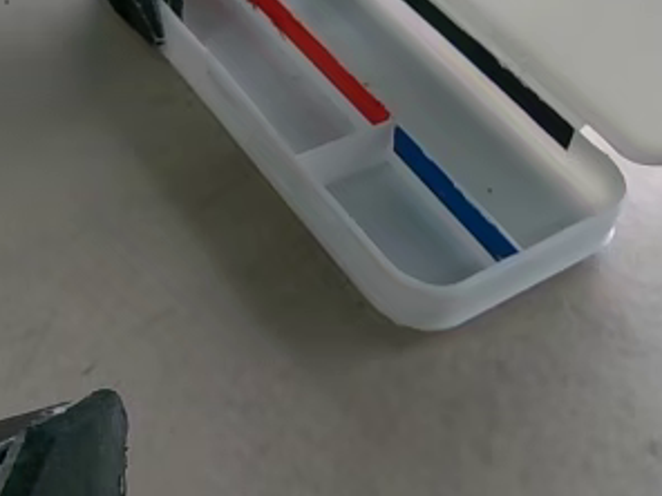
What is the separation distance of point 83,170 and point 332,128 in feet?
0.26

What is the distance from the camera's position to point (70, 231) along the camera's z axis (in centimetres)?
24.6

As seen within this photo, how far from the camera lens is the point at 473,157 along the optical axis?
280mm

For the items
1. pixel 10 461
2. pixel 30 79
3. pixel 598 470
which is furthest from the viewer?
pixel 30 79

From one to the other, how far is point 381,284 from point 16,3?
0.560 feet

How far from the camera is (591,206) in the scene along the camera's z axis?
0.880ft

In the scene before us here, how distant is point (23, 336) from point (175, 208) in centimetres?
5.7

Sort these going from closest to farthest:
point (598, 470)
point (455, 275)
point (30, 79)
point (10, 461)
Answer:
point (10, 461), point (598, 470), point (455, 275), point (30, 79)

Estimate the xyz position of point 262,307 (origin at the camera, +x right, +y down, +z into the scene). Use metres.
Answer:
(-0.018, 0.016, 0.235)

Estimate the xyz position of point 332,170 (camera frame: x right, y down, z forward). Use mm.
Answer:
(0, -22, 264)

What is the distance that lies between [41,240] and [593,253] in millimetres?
159

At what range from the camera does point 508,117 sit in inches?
11.52

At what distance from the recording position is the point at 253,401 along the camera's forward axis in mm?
216

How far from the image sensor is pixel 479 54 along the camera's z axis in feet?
1.00

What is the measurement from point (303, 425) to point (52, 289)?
0.08 metres

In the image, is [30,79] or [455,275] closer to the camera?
[455,275]

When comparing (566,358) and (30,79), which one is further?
(30,79)

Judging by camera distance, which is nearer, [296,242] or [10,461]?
[10,461]

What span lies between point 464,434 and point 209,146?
0.12 meters

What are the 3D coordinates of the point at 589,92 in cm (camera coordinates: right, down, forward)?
(8.0, -4.8, 27.5)

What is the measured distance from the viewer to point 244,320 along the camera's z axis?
232mm

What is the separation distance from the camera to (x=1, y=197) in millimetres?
252

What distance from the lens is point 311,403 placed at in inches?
8.56
